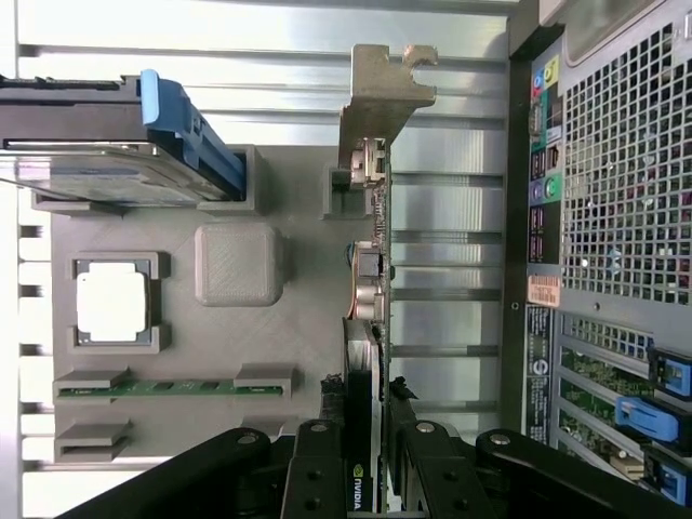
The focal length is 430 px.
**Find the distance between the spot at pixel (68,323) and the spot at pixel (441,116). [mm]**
286 millimetres.

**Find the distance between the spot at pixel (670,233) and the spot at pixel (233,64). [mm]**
267 millimetres.

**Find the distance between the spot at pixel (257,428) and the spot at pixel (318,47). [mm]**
257 millimetres.

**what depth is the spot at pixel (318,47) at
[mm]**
287 millimetres.

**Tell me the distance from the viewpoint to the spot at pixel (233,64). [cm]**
29 centimetres.

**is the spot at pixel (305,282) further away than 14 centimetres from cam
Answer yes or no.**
Yes.

